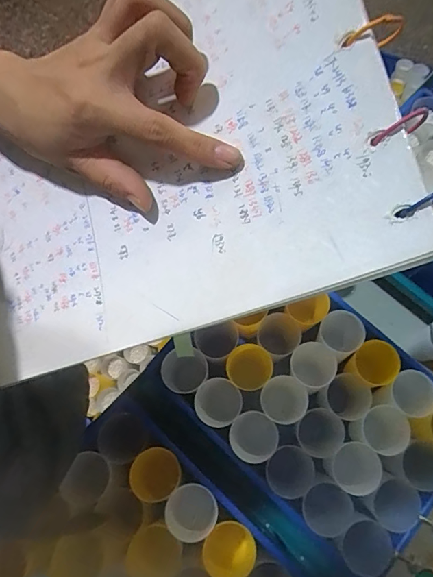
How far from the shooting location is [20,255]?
290 millimetres

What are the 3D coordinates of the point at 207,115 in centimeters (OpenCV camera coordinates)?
(-0.4, -9.9, 23.2)

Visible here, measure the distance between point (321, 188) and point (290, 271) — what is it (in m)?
0.044

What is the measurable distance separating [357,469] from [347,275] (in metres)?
0.476

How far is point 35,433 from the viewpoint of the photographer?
392 millimetres

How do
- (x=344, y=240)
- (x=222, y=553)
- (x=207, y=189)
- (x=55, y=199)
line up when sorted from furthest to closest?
(x=222, y=553) → (x=55, y=199) → (x=207, y=189) → (x=344, y=240)

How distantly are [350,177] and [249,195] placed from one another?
0.053m

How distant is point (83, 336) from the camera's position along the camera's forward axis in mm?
257

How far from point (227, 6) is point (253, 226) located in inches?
4.93

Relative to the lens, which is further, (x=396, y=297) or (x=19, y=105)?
(x=396, y=297)

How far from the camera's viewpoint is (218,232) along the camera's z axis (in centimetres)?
22.2

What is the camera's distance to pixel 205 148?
21.3 centimetres

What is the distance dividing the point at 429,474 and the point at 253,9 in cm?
55.3

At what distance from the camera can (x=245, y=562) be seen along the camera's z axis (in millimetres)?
552

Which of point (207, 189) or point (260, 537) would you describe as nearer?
point (207, 189)

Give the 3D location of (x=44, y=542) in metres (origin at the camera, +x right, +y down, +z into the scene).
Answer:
(-0.203, 0.302, 0.494)

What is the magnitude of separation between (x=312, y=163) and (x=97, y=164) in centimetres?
12.4

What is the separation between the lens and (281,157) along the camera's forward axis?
20.5 cm

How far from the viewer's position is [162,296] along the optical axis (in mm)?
235

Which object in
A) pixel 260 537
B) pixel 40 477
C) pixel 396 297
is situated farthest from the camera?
pixel 396 297

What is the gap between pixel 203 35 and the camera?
236mm

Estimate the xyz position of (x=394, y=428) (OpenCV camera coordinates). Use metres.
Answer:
(0.239, 0.188, 0.520)
